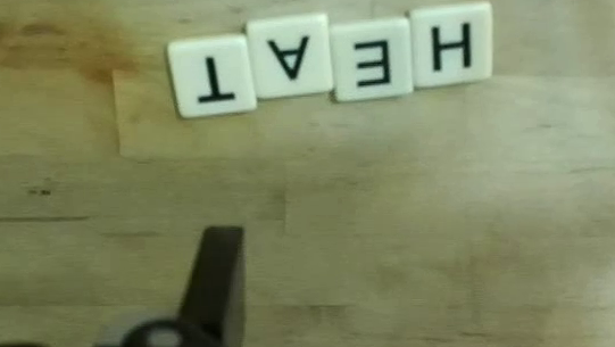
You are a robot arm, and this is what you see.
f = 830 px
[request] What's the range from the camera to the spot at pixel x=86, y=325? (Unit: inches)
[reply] 9in.
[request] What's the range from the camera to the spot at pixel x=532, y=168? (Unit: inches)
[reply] 8in.
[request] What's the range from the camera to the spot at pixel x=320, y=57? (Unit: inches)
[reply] 8in.
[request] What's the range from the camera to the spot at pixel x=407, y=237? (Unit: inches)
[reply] 9in.
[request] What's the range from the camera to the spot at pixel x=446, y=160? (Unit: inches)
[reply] 8in.
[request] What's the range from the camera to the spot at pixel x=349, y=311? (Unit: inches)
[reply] 9in.
